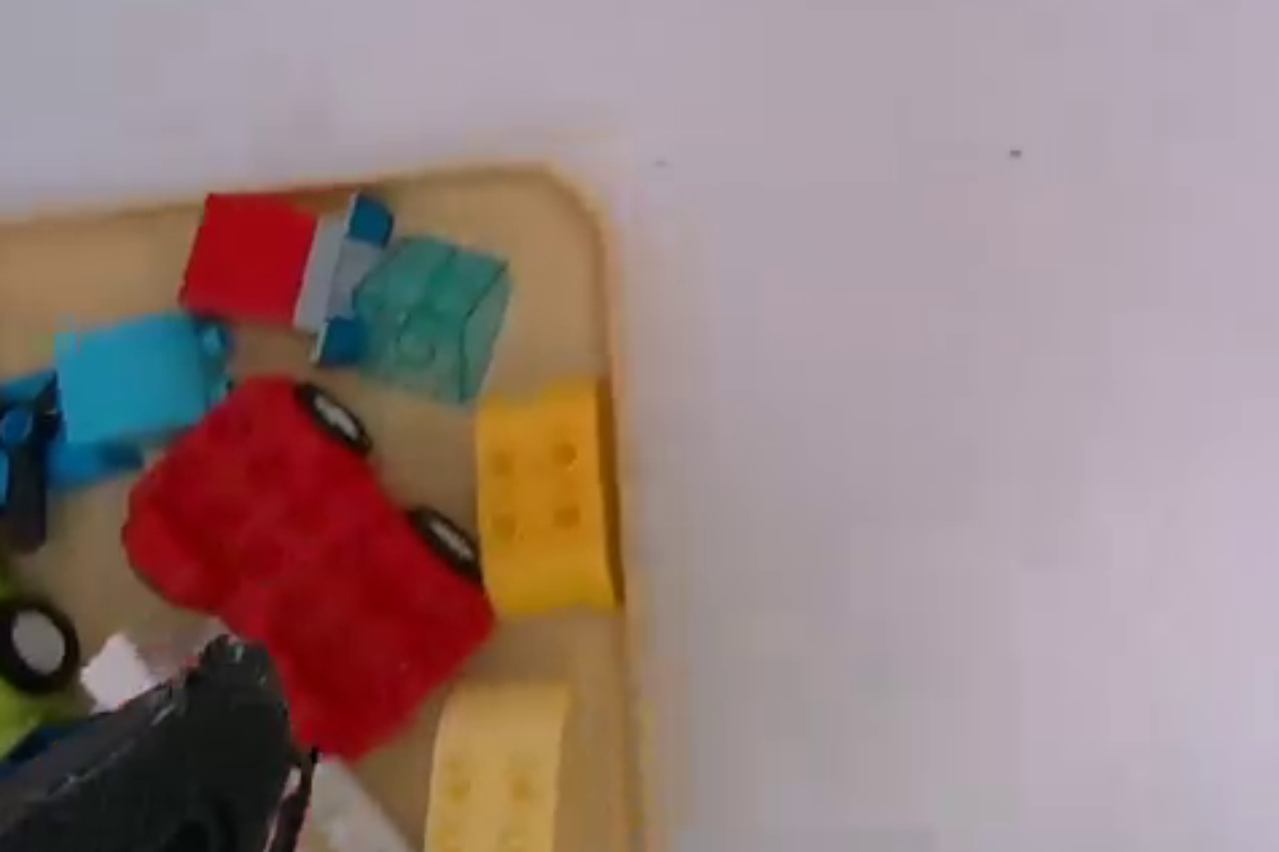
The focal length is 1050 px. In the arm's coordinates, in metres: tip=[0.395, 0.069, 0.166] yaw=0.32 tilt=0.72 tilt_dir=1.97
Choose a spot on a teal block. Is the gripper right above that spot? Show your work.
Teal block: at (431, 305)
Where the gripper would land: (840, 635)
Offset right in the image: about -0.113 m
Offset up in the image: about 0.090 m
Image right, in the arm's axes = (cos(yaw), sin(yaw)) = (cos(0.32), sin(0.32)) = (0.949, 0.315)
Image up, in the arm's axes = (-sin(yaw), cos(yaw)) = (-0.315, 0.949)
Move = offset right * image right + offset up * image up = -0.113 * (0.949, 0.315) + 0.090 * (-0.315, 0.949) = (-0.136, 0.050) m
New position = tip + move = (0.395, 0.069) + (-0.136, 0.050) = (0.259, 0.119) m
Distance to move = sqrt((-0.136)^2 + 0.050^2) = 0.145 m
Lined up (within 0.02 m)? 0.145 >= 0.02, so no
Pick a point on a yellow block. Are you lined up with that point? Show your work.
Yellow block: at (498, 740)
Where the gripper would land: (840, 635)
Offset right in the image: about -0.086 m
Offset up in the image: about -0.025 m
Image right, in the arm's axes = (cos(yaw), sin(yaw)) = (cos(0.32), sin(0.32)) = (0.949, 0.315)
Image up, in the arm's axes = (-sin(yaw), cos(yaw)) = (-0.315, 0.949)
Move = offset right * image right + offset up * image up = -0.086 * (0.949, 0.315) + (-0.025) * (-0.315, 0.949) = (-0.074, -0.051) m
New position = tip + move = (0.395, 0.069) + (-0.074, -0.051) = (0.321, 0.018) m
Distance to move = sqrt((-0.074)^2 + (-0.051)^2) = 0.090 m
Lined up (within 0.02 m)? 0.090 >= 0.02, so no
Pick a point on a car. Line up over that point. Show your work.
Car: at (264, 525)
Where the gripper would land: (840, 635)
Offset right in the image: about -0.148 m
Offset up in the image: about 0.028 m
Image right, in the arm's axes = (cos(yaw), sin(yaw)) = (cos(0.32), sin(0.32)) = (0.949, 0.315)
Image up, in the arm's axes = (-sin(yaw), cos(yaw)) = (-0.315, 0.949)
Move = offset right * image right + offset up * image up = -0.148 * (0.949, 0.315) + 0.028 * (-0.315, 0.949) = (-0.149, -0.020) m
New position = tip + move = (0.395, 0.069) + (-0.149, -0.020) = (0.246, 0.049) m
Distance to move = sqrt((-0.149)^2 + (-0.020)^2) = 0.150 m
Lined up before moving (within 0.02 m)? 0.150 >= 0.02, so no
